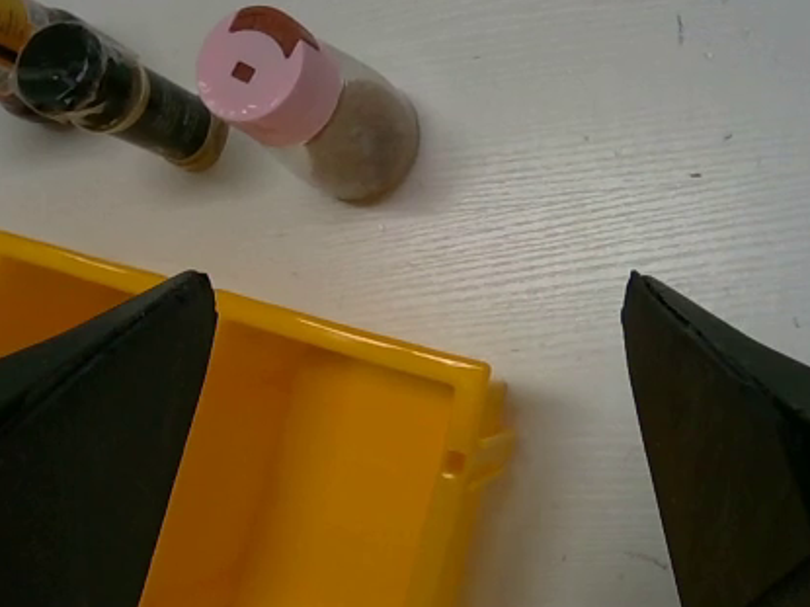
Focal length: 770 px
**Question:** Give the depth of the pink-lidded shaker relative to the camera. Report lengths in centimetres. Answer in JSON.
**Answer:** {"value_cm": 31.4}

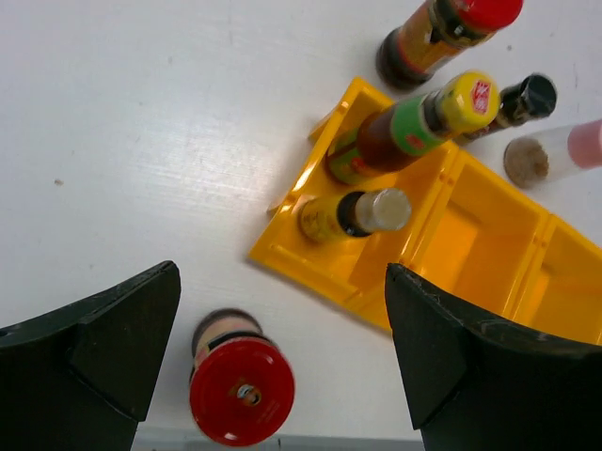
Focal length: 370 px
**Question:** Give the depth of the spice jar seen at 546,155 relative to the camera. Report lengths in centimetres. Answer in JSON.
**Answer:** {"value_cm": 39.8}

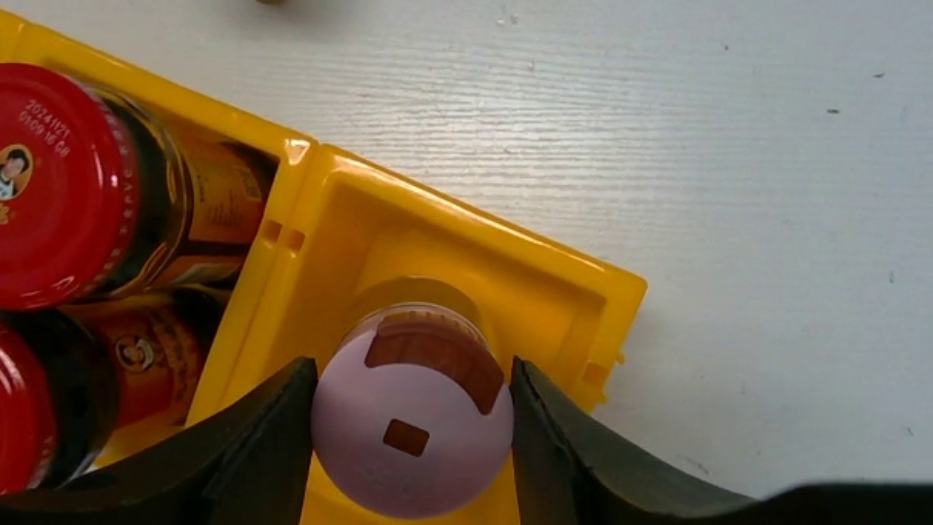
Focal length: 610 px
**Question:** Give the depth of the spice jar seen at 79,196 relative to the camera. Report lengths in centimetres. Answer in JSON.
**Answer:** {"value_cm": 15.4}

